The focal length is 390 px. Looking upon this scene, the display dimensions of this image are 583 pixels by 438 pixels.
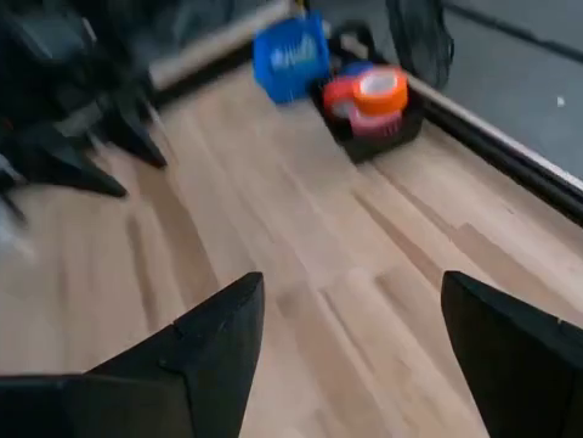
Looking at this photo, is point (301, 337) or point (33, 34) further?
point (301, 337)

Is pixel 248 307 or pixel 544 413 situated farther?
pixel 248 307

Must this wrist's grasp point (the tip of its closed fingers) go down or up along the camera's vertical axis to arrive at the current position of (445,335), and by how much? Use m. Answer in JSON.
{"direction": "down", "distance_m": 0.079}

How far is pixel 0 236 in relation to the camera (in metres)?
0.60

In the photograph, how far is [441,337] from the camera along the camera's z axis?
32.2cm

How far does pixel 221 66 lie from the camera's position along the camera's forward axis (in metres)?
0.74

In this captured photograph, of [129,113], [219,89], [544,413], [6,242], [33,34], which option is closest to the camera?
[544,413]

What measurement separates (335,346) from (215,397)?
0.970 feet

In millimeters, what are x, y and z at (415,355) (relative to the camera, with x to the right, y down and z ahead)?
(104, 114, 320)

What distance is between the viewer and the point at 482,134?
42.8 cm

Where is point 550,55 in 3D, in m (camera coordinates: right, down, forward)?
(1.222, -0.771, 1.747)

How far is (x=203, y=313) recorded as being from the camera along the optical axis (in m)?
0.08

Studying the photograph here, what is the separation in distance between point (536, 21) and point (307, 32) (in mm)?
1959

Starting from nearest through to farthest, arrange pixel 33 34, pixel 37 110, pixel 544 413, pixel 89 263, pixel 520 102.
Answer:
pixel 544 413
pixel 33 34
pixel 37 110
pixel 89 263
pixel 520 102

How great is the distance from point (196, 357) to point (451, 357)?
0.30 metres

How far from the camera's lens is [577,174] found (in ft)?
4.28

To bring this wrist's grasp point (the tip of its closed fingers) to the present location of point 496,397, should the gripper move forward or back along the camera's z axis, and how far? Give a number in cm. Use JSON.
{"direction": "back", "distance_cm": 3.1}

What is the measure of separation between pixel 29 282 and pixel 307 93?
0.46 metres

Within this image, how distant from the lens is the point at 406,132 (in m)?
0.45

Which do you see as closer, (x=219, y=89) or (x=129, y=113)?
(x=129, y=113)

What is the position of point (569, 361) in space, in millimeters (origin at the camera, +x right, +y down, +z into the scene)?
(43, 22, 57)

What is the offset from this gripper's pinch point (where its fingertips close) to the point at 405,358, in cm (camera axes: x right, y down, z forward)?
(7.7, 9.8, 21.4)

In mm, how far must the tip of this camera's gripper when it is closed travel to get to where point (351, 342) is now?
256

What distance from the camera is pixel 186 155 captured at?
2.005 ft

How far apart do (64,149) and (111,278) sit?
0.22 meters

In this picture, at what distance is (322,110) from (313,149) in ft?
0.17

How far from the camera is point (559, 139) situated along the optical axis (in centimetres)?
142.3
